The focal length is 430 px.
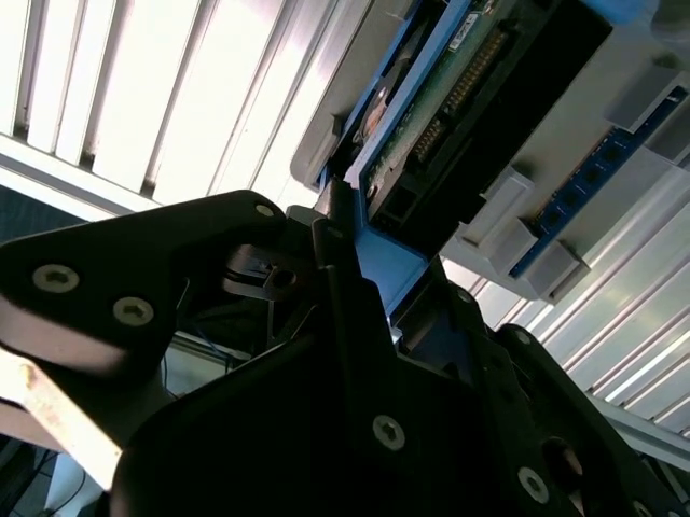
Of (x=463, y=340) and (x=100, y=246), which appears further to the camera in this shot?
(x=463, y=340)

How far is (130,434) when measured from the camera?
0.201 feet

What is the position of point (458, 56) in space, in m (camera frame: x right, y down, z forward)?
(0.030, -0.051, 0.109)

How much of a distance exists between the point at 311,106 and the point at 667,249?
26.6 cm

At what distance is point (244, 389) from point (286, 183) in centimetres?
22.1

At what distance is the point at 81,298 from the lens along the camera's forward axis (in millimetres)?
66

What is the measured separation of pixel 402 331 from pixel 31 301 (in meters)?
0.096

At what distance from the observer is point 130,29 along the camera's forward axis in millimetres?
231

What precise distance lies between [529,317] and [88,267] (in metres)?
0.322

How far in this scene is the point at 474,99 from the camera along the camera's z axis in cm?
10.0

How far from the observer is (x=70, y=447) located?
65mm

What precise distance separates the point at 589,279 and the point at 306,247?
0.277 metres

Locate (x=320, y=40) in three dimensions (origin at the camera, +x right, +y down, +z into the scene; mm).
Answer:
(-13, -119, 233)

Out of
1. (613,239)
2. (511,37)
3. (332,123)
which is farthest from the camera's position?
(613,239)

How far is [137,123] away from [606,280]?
0.339 m

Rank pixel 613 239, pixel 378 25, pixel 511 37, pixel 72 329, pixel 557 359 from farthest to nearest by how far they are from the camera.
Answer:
1. pixel 557 359
2. pixel 613 239
3. pixel 378 25
4. pixel 511 37
5. pixel 72 329

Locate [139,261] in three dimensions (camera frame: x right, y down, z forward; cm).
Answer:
(-3.7, 0.1, 7.7)

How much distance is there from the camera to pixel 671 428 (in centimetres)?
39.8

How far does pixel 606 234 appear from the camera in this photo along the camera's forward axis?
0.292 metres

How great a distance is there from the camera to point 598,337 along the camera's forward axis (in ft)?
1.118

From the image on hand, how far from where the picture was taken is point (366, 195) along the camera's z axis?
0.137 metres

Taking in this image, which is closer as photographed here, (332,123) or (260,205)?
(260,205)

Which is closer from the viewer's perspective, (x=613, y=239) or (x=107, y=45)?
(x=107, y=45)
